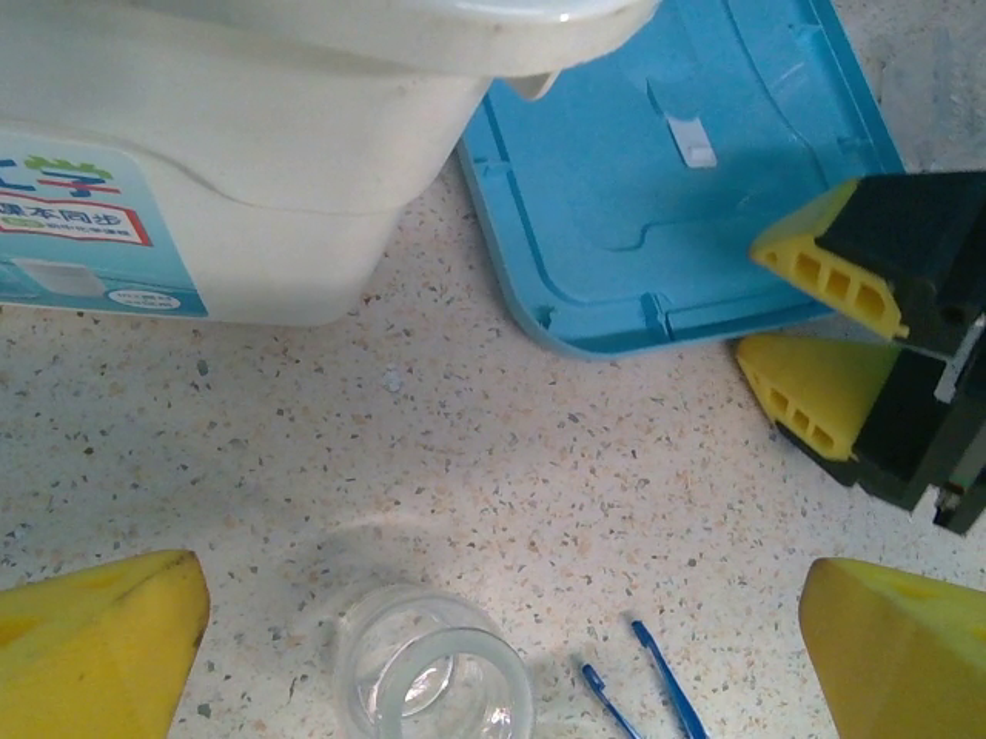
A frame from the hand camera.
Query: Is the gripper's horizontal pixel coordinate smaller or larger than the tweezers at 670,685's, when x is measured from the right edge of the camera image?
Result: larger
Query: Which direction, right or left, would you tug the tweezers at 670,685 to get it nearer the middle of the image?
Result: left
